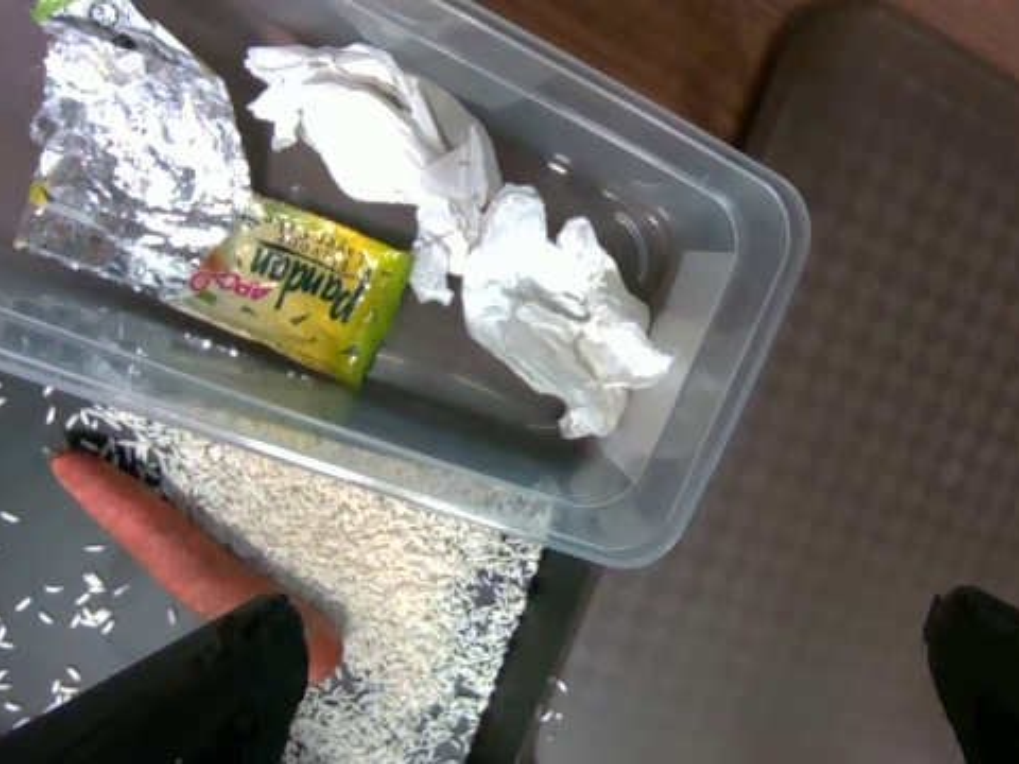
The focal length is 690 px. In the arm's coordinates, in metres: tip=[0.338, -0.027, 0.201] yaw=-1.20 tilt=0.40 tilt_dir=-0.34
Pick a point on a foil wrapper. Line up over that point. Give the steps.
Foil wrapper: pixel (143, 198)
Going straight down, the gripper lands at: (482, 388)
Gap right in the picture ~ -0.117 m
Gap up in the picture ~ 0.074 m
Picture right, in the arm's axes = (cos(yaw), sin(yaw)) = (cos(-1.20), sin(-1.20)) = (0.362, -0.932)
Picture up, in the arm's axes = (-sin(yaw), cos(yaw)) = (0.932, 0.362)
Move = gap right * picture right + gap up * picture up = -0.117 * (0.362, -0.932) + 0.074 * (0.932, 0.362) = (0.027, 0.136) m
Goal = tip + move = (0.338, -0.027) + (0.027, 0.136) = (0.365, 0.109) m
Distance to move = sqrt(0.027**2 + 0.136**2) = 0.139 m
Lined up to begin with (within 0.02 m)? 0.139 >= 0.02, so no
